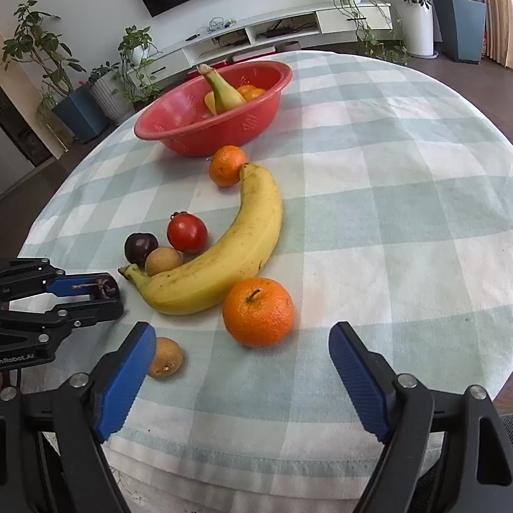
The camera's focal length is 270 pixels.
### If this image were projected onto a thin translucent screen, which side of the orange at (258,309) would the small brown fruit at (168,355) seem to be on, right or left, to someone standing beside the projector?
left

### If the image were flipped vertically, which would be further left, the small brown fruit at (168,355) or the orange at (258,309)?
the small brown fruit

